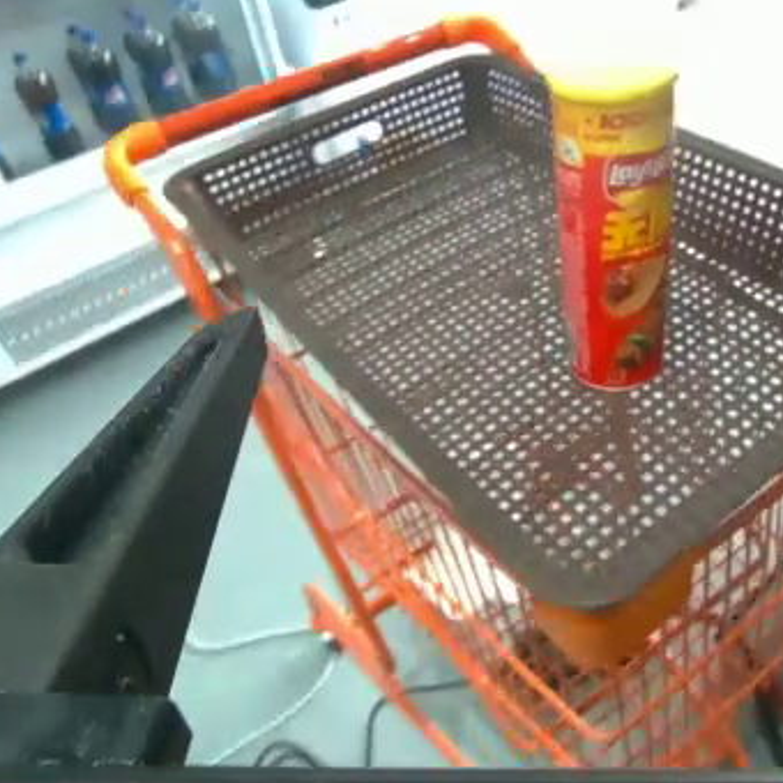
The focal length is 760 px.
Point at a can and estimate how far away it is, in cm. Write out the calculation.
Location: (613, 231)
Edges: (560, 232), (670, 224)
Apparent size = √((670 - 560)² + (232 - 224)²) = 110 px
Physical size ≈ 6.2 cm
Distance = focal length × physical size / apparent size = 760 × 6.2 / 110 = 42.8 cm
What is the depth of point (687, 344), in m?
0.529
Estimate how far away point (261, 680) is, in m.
1.157
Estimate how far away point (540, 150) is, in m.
0.689
